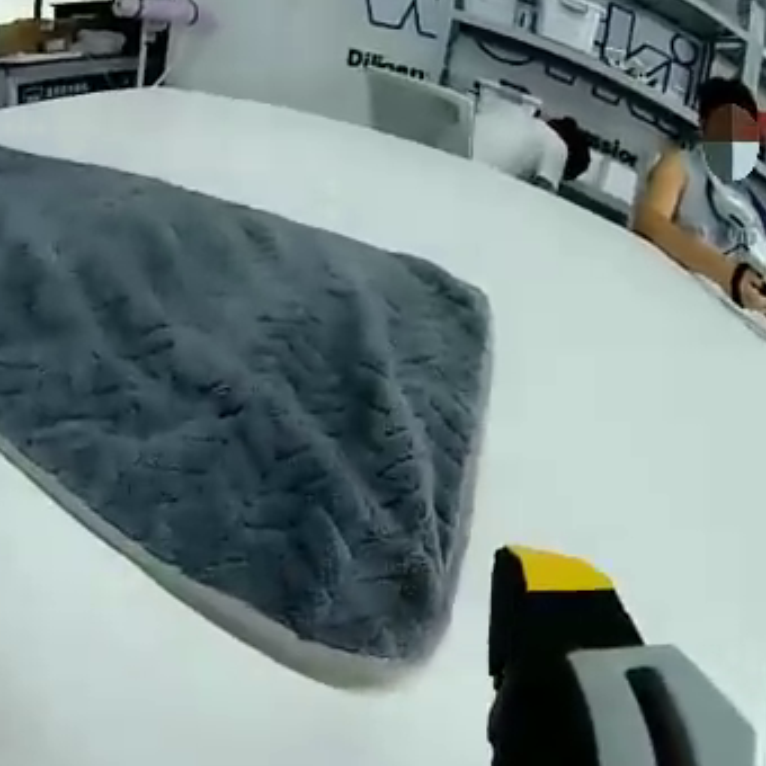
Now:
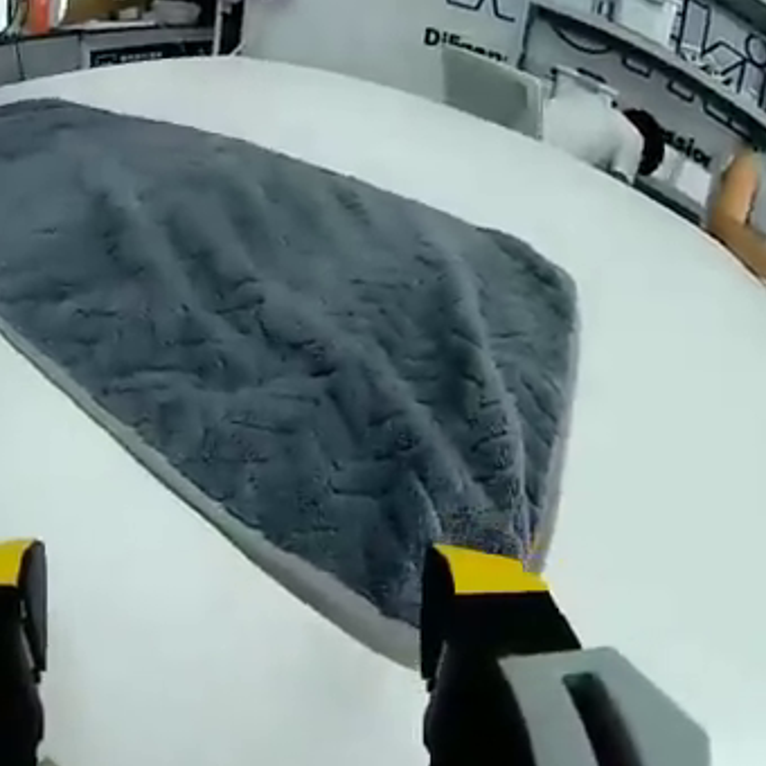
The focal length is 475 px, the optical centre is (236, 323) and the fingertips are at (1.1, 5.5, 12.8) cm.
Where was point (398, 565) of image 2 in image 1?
[310, 592]
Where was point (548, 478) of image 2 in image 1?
[460, 496]
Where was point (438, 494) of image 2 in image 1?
[344, 522]
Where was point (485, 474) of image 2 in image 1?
[392, 499]
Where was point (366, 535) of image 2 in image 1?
[276, 564]
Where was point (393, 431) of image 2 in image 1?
[299, 465]
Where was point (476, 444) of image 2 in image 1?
[382, 471]
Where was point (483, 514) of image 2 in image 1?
[390, 538]
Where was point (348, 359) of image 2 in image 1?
[254, 398]
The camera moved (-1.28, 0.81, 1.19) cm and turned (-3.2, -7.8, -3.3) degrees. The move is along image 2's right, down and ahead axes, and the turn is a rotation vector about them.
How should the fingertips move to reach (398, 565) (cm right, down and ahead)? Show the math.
In image 1: (310, 592)
Lens distortion: too large to triangulate
Estimated depth ~ 13.6 cm
Right of the camera ~ 5.4 cm
Down from the camera ~ 8.0 cm
Offset = (right, down, depth) - fingertips = (5.4, 8.0, 13.6) - (1.1, 5.5, 12.8) = (4.3, 2.5, 0.8) cm
Would closing now pinch that exact spot? no
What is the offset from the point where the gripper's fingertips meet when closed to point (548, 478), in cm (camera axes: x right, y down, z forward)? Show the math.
In image 1: (460, 496)
Lens distortion: too large to triangulate
Estimated depth ~ 16.9 cm
Right of the camera ~ 13.8 cm
Down from the camera ~ 6.9 cm
Offset = (right, down, depth) - fingertips = (13.8, 6.9, 16.9) - (1.1, 5.5, 12.8) = (12.7, 1.4, 4.1) cm
Would closing now pinch that exact spot? no
